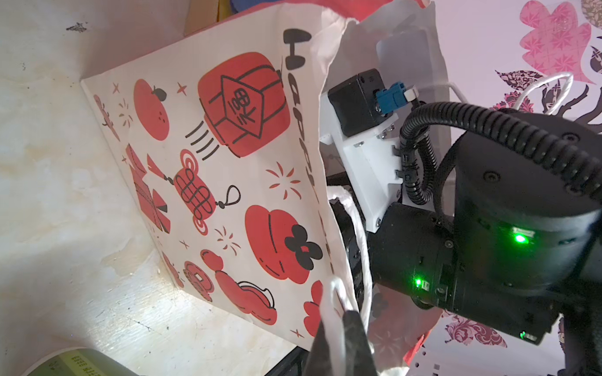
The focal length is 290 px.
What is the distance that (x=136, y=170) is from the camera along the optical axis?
0.849 feet

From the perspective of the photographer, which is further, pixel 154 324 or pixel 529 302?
pixel 154 324

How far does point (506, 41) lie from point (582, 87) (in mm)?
163

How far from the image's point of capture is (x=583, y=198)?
0.096 meters

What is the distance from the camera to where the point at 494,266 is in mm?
129

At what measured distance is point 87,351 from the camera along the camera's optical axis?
10.80 inches

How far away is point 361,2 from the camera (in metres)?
0.119

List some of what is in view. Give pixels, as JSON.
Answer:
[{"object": "bag handle", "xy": [337, 291]}]

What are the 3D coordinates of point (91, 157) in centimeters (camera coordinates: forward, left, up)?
(27.8, 17.9, 2.6)

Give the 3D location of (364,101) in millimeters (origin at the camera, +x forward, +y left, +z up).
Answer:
(167, -38, 48)

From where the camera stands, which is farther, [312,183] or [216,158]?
[216,158]

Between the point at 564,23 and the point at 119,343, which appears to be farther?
the point at 564,23

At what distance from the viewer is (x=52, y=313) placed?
271mm

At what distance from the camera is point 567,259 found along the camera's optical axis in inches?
4.40

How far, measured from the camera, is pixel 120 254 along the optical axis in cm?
30.2

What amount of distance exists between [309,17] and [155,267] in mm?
298

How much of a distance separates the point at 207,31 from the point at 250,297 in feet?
0.581

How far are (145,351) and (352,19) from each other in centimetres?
34.9
